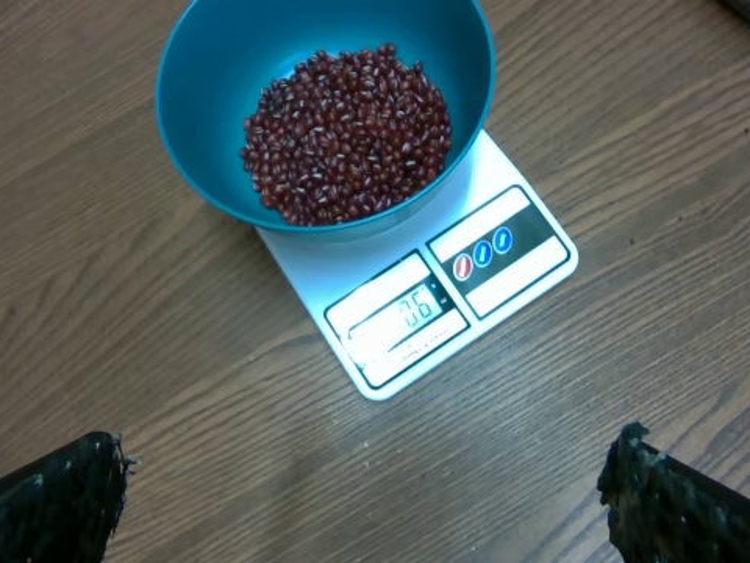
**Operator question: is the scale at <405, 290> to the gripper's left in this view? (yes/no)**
No

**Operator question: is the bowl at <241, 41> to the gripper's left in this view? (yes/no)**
Yes

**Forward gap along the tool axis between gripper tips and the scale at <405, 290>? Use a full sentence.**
Along the tool axis, the scale at <405, 290> sits beyond the tool tip by 20 cm.

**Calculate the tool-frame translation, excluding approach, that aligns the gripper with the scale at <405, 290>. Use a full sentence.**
To center the scale at <405, 290> on the tool axis, the gripper moves 2 cm right and 6 cm down.

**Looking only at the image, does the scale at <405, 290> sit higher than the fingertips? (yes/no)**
Yes.

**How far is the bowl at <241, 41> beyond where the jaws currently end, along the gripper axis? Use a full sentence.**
The forward distance from the fingertips along the tool axis to the bowl at <241, 41> is 26 cm.

